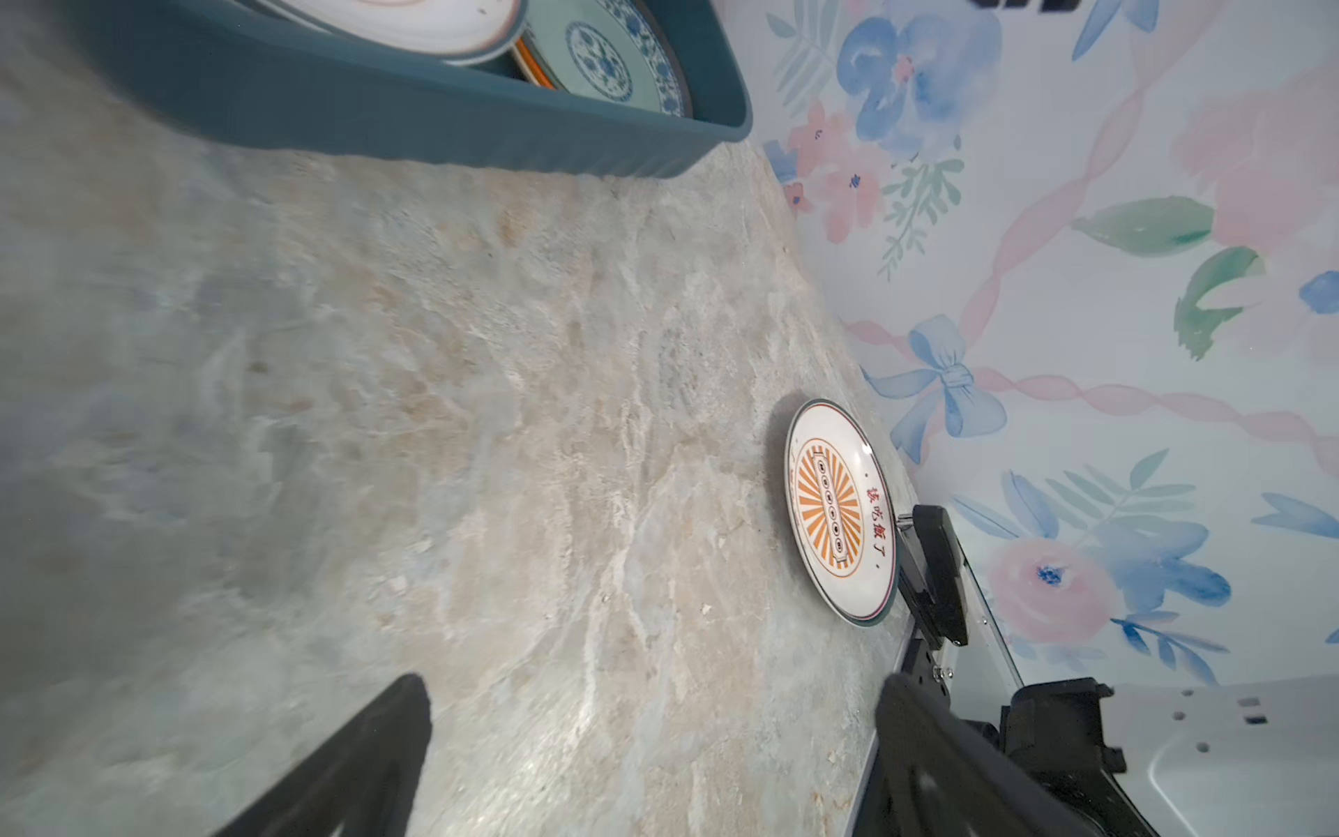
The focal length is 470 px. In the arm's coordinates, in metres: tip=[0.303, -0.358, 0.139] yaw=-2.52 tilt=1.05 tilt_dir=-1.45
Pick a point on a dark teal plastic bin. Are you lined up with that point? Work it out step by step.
Dark teal plastic bin: at (253, 79)
Going straight down, the gripper lands at: (444, 675)
Error right in the picture: about -0.102 m
Error up in the picture: about 0.162 m
Picture right, in the arm's axes = (cos(yaw), sin(yaw)) = (cos(-2.52), sin(-2.52)) = (-0.813, -0.582)
Picture up, in the arm's axes = (-sin(yaw), cos(yaw)) = (0.582, -0.813)
Move = error right * picture right + error up * picture up = -0.102 * (-0.813, -0.582) + 0.162 * (0.582, -0.813) = (0.177, -0.072) m
New position = tip + move = (0.303, -0.358) + (0.177, -0.072) = (0.480, -0.430) m
Distance to move = sqrt(0.177^2 + (-0.072)^2) = 0.191 m
Lined up (within 0.02 m)? 0.191 >= 0.02, so no
